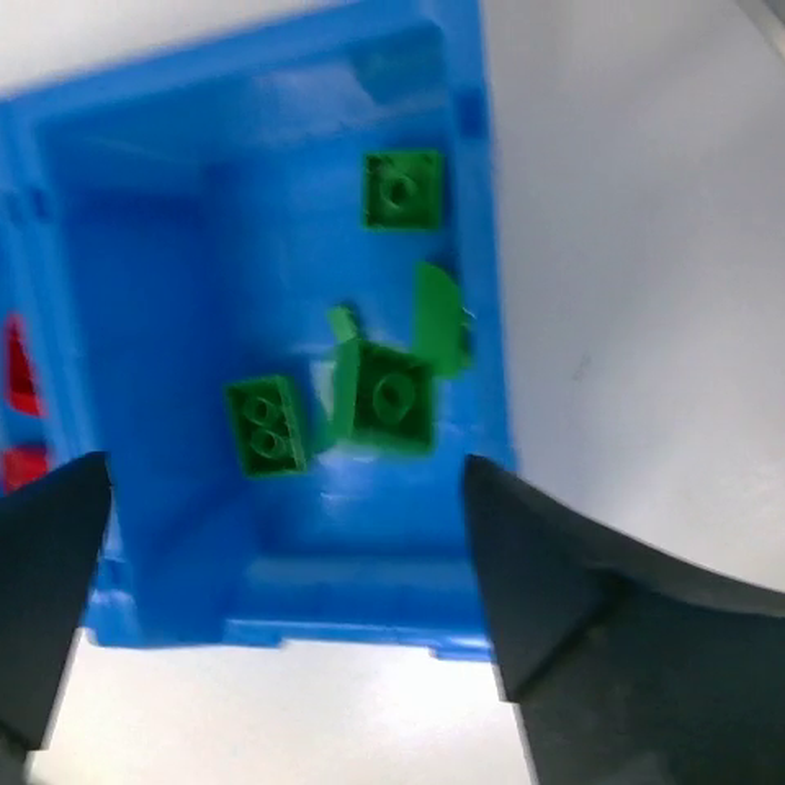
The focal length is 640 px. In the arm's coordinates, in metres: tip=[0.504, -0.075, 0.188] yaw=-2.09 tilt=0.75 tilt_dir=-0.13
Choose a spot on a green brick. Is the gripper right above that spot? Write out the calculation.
Green brick: at (264, 404)
Spot straight below the gripper: (384, 391)
Offset right in the image ≈ -0.071 m
Offset up in the image ≈ -0.021 m
Image right, in the arm's axes = (cos(yaw), sin(yaw)) = (cos(-2.09), sin(-2.09)) = (-0.496, -0.868)
Image up, in the arm's axes = (-sin(yaw), cos(yaw)) = (0.868, -0.496)
Move = offset right * image right + offset up * image up = -0.071 * (-0.496, -0.868) + (-0.021) * (0.868, -0.496) = (0.017, 0.072) m
Goal = tip + move = (0.504, -0.075) + (0.017, 0.072) = (0.521, -0.003) m
Length of the move = sqrt(0.017^2 + 0.072^2) = 0.074 m
Lined up (within 0.02 m)? 0.074 >= 0.02, so no
